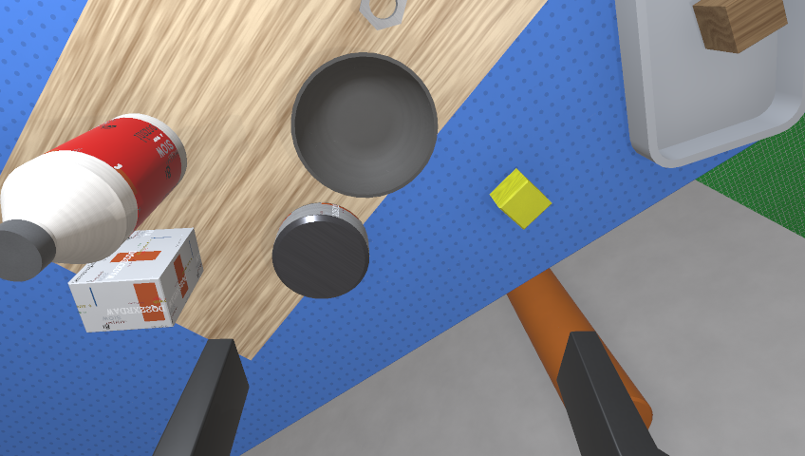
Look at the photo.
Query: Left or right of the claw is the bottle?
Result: left
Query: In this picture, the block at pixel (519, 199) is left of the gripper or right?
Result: right
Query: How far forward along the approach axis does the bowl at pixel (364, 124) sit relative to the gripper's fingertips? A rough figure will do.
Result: 11 inches
